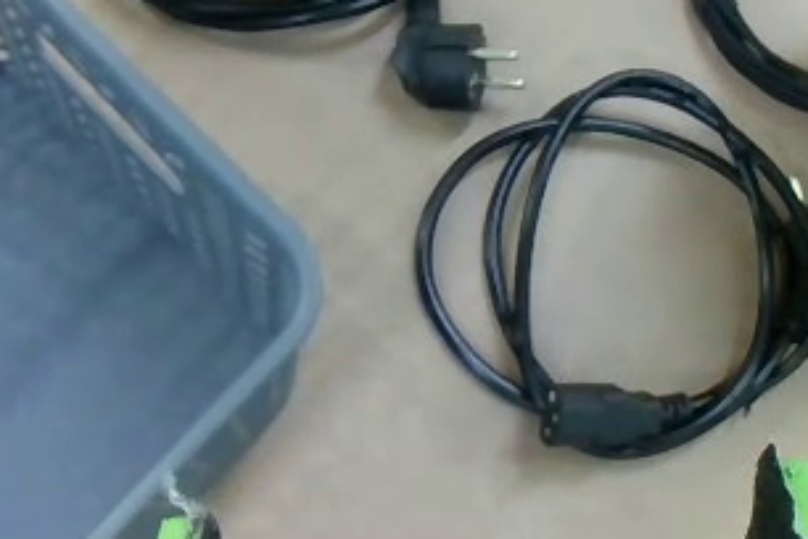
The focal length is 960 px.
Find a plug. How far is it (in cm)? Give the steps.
Location: (439, 59)
Edge pixels: (418, 99), (479, 26)
Apparent span = sqrt((479 - 418)**2 + (99 - 26)**2) = 95 px
Actual span ~ 4.1 cm
Depth = focal length * actual span / apparent span = 960 * 4.1 / 95 = 41.4 cm
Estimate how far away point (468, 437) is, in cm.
37.1
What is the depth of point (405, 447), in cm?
36.6
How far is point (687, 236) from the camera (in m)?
0.412
